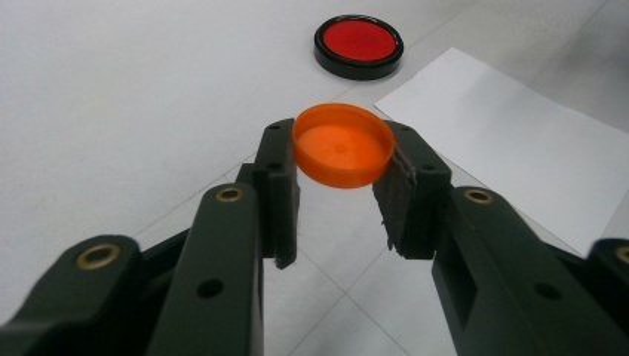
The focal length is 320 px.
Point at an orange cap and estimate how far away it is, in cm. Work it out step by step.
Pixel: (350, 129)
Opposite edges: (294, 146), (393, 146)
Span in the image = 393 - 294 = 99 px
Real span ≈ 2.8 cm
Depth = focal length × real span / span in the image = 320 × 2.8 / 99 = 9.1 cm
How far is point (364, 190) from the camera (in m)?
0.182
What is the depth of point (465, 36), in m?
0.281
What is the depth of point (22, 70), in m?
0.223
